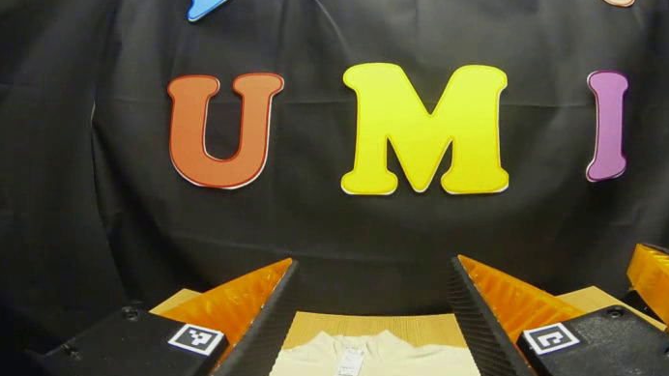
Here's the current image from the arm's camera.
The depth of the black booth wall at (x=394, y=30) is 54.4 centimeters.
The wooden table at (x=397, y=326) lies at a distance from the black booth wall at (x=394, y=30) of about 69.0 centimeters.
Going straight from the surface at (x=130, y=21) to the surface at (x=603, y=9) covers 128.9 centimeters.
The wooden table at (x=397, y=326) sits 56.9 centimeters from the camera.
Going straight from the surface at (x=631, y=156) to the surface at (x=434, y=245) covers 53.3 centimeters.
